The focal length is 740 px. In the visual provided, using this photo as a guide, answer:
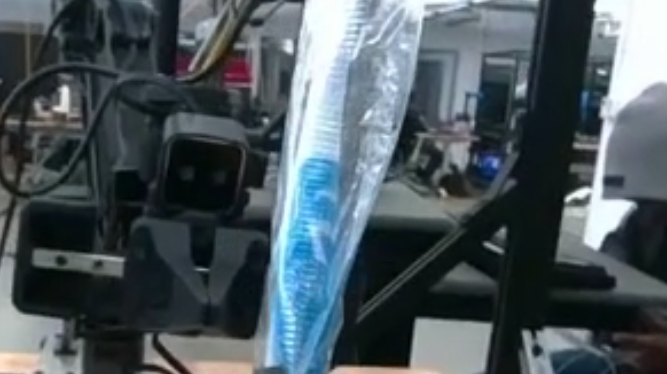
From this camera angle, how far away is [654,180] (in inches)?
57.69

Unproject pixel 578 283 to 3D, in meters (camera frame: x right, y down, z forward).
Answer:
(0.331, 0.135, 1.069)

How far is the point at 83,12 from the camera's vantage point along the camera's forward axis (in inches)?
24.21

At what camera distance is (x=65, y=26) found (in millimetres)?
623

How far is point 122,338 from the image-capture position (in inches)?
24.50

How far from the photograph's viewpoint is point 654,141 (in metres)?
1.49

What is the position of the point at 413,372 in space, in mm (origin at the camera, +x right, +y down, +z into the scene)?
(89, 212, 851)

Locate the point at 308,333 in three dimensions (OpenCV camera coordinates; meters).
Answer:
(-0.004, 0.022, 0.109)

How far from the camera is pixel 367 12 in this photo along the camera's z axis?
113mm

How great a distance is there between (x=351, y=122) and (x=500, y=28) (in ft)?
16.72

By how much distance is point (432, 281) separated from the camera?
0.66 m

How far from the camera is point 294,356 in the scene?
10.9 centimetres

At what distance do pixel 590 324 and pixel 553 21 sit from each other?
55.4 centimetres

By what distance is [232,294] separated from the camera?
0.38 meters

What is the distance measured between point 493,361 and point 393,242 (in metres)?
0.35

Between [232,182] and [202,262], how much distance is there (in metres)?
0.05
